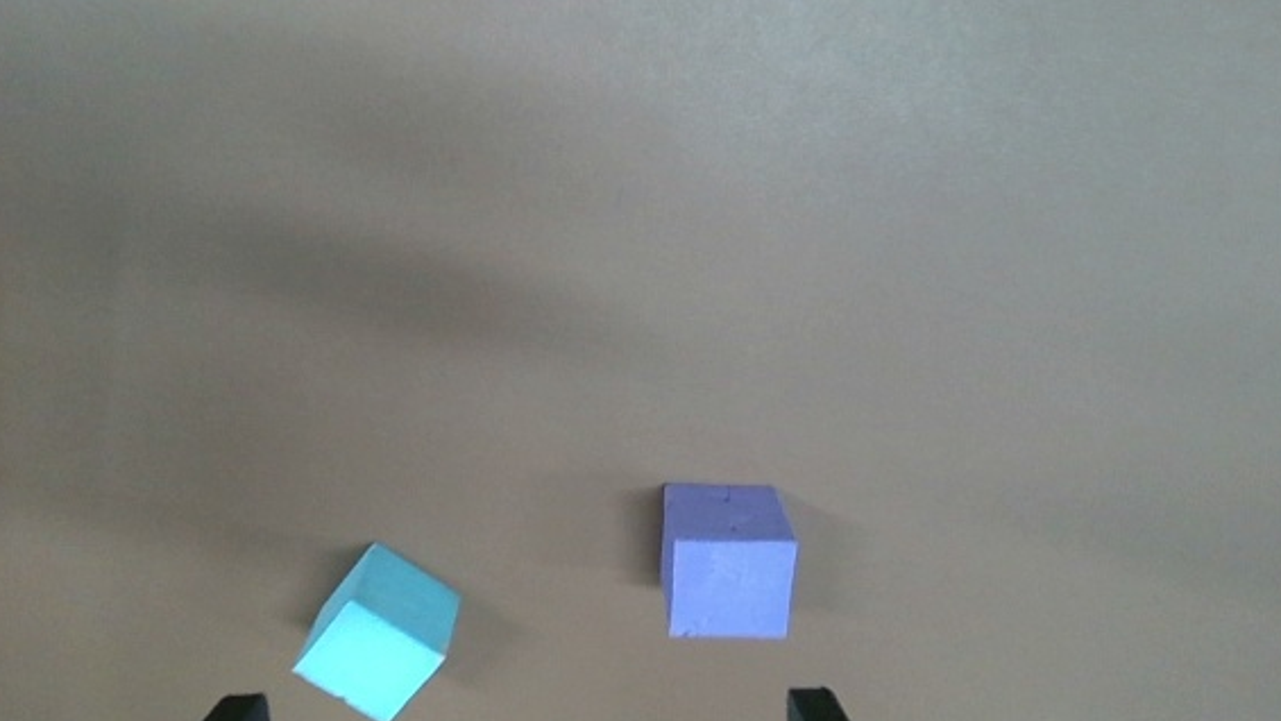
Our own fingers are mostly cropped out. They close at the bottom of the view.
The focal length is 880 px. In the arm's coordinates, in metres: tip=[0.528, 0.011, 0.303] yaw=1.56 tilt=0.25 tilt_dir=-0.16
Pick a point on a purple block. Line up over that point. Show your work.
Purple block: at (728, 543)
Spot straight below the gripper: (584, 287)
Gap right in the picture ≈ 0.073 m
Gap up in the picture ≈ -0.118 m
Picture right, in the arm's axes = (cos(yaw), sin(yaw)) = (cos(1.56), sin(1.56)) = (0.011, 1.000)
Picture up, in the arm's axes = (-sin(yaw), cos(yaw)) = (-1.000, 0.011)
Move = gap right · picture right + gap up · picture up = 0.073 · (0.011, 1.000) + (-0.118) · (-1.000, 0.011) = (0.119, 0.072) m
New position = tip + move = (0.528, 0.011) + (0.119, 0.072) = (0.647, 0.083) m
Length of the move = √(0.119² + 0.072²) = 0.139 m
Lined up before moving (within 0.02 m)? 0.139 ≥ 0.02, so no
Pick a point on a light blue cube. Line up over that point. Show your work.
Light blue cube: at (382, 638)
Spot straight below the gripper: (584, 287)
Gap right in the picture ≈ -0.107 m
Gap up in the picture ≈ -0.177 m
Picture right, in the arm's axes = (cos(yaw), sin(yaw)) = (cos(1.56), sin(1.56)) = (0.011, 1.000)
Picture up, in the arm's axes = (-sin(yaw), cos(yaw)) = (-1.000, 0.011)
Move = gap right · picture right + gap up · picture up = -0.107 · (0.011, 1.000) + (-0.177) · (-1.000, 0.011) = (0.176, -0.109) m
New position = tip + move = (0.528, 0.011) + (0.176, -0.109) = (0.704, -0.098) m
Length of the move = √(0.176² + (-0.109)²) = 0.207 m
Lined up before moving (within 0.02 m)? 0.207 ≥ 0.02, so no
